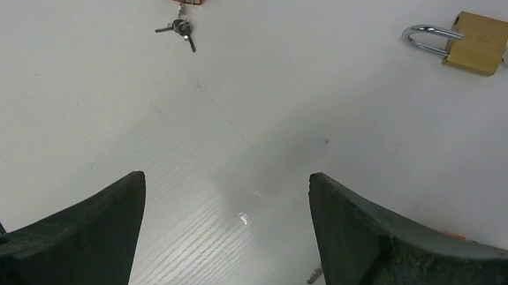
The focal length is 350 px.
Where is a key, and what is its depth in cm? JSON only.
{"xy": [185, 28], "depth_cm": 34.0}
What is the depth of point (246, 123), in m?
0.322
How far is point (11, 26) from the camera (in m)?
0.369
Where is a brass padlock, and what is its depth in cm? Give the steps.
Position in the image: (477, 37)
Edge pixels: (448, 64), (462, 12)
Size in pixels = sqrt((462 - 448)**2 + (64 - 12)**2) = 54 px
Actual size ~ 4.9 cm
Depth = focal length * actual size / size in pixels = 350 * 4.9 / 54 = 31.8 cm
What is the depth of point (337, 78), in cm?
31.7
